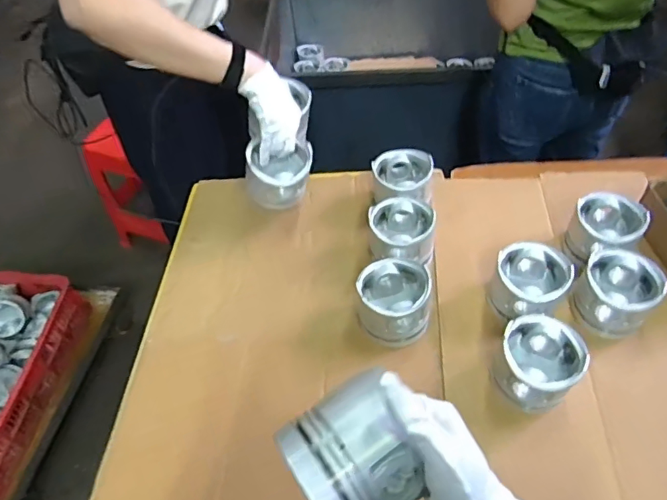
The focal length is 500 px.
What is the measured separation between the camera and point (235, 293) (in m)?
0.811

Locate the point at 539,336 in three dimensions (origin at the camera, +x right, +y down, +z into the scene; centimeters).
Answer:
(28.0, 11.7, 65.3)

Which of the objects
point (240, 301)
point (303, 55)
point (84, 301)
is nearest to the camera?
point (240, 301)

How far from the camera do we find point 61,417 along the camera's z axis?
1453mm

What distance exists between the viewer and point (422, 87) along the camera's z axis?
4.252 feet

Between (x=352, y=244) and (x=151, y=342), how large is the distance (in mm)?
344

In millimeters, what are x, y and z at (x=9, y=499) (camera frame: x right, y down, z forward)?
(-777, 603, 1278)

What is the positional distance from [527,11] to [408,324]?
0.650 m

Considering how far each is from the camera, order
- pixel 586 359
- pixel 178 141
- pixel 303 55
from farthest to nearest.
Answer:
pixel 303 55, pixel 178 141, pixel 586 359

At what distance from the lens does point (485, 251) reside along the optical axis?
81.2cm

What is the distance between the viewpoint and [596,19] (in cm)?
90.8

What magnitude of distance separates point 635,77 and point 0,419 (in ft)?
5.340

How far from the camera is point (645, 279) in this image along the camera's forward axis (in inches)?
26.57

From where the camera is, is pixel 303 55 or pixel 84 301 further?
pixel 303 55

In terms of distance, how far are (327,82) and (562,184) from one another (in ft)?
2.343

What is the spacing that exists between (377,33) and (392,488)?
1.880 metres

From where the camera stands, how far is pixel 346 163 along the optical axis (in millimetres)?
1437

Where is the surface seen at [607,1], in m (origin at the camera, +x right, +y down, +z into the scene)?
(0.509, -0.463, 0.886)

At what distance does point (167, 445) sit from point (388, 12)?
1.727 meters

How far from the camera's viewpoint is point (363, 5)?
1.872 meters

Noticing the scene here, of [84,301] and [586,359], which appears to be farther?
[84,301]

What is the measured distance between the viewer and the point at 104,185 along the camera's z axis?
69.66 inches
